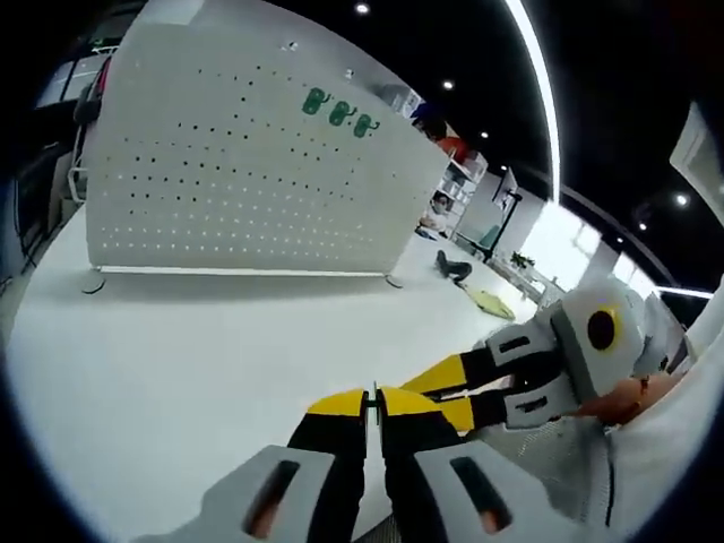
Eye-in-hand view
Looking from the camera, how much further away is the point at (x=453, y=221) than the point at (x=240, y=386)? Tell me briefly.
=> About 442.0 centimeters.
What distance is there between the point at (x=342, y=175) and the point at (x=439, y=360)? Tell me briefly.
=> About 38.9 centimeters.
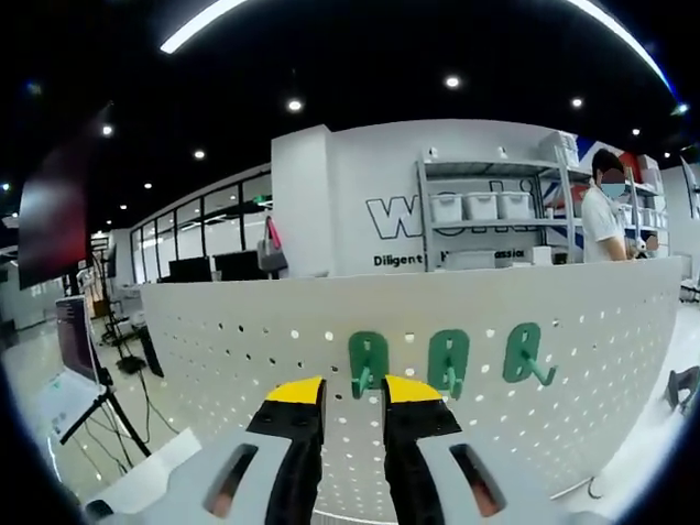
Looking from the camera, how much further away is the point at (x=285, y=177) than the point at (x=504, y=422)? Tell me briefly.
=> About 237.4 centimeters.
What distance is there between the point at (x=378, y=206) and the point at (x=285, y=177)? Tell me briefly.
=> About 111.1 centimeters.
